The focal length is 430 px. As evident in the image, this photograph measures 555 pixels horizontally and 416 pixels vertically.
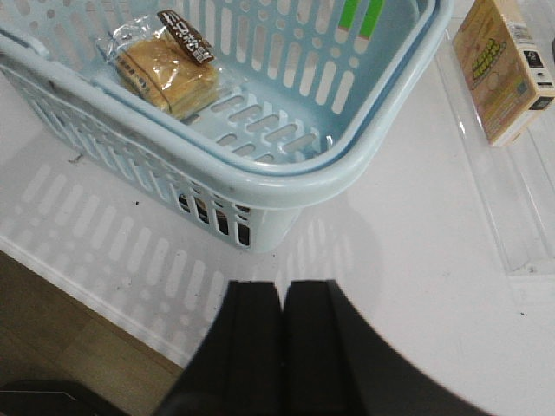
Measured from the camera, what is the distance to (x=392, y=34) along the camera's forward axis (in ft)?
1.06

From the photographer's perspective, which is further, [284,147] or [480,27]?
[480,27]

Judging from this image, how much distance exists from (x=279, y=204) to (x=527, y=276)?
304 mm

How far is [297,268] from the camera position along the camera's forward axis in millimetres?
377

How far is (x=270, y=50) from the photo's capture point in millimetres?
415

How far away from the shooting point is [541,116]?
49.1 centimetres

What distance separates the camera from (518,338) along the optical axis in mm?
367

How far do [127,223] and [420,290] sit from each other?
26.6cm

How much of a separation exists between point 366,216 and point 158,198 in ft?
0.64

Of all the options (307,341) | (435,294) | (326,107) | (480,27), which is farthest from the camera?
(480,27)

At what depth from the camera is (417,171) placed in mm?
439

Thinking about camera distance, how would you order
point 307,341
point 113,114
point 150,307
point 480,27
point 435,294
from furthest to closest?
1. point 480,27
2. point 435,294
3. point 150,307
4. point 113,114
5. point 307,341

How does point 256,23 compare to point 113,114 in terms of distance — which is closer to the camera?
point 113,114

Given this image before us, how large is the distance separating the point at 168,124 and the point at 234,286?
0.12m

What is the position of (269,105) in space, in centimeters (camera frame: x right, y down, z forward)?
(-0.6, -9.8, 45.1)

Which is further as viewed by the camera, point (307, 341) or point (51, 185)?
point (51, 185)

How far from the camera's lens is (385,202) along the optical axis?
1.371 ft

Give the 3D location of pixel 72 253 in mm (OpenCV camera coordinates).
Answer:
(-171, 47, 364)

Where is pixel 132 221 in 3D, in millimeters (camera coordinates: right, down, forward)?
(-127, 21, 382)

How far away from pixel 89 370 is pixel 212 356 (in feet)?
3.48

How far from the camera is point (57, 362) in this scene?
99.1 centimetres

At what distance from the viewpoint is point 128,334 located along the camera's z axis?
347 mm

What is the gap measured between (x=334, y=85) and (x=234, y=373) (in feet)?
1.16
